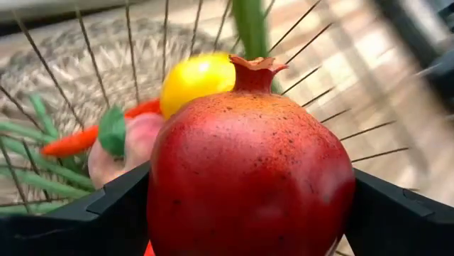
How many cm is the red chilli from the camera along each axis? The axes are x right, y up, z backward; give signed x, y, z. (-13.5, -1.0, -19.9)
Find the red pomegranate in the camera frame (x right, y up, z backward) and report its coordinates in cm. (0.5, -0.9, -6.4)
